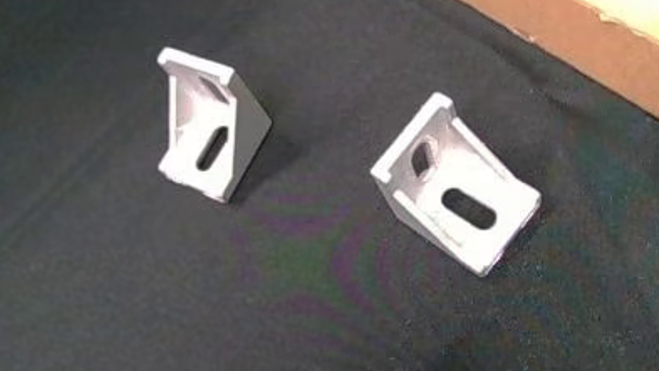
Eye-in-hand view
Question: camera to the bracket at (445, 185) distance pls
(Unit: centimetres)
Answer: Somewhere near 23.7 centimeters.

Question: To pick up the bracket at (445, 185), how wide is it across, in centimetres?
Answer: 3.6 centimeters

